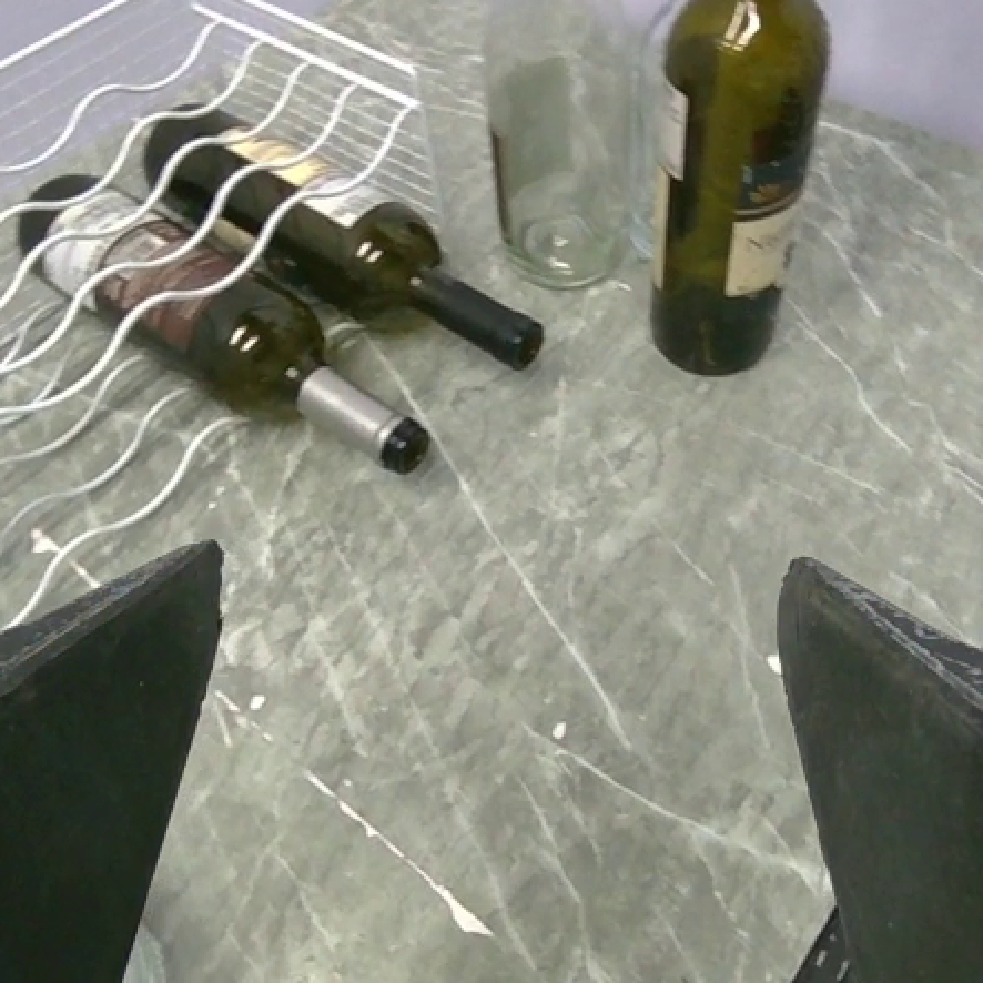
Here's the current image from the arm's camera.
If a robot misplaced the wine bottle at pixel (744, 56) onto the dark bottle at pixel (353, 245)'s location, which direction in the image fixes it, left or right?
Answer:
right
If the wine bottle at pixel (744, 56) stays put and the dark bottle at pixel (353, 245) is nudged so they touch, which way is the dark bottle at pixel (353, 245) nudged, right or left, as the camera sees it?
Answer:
right
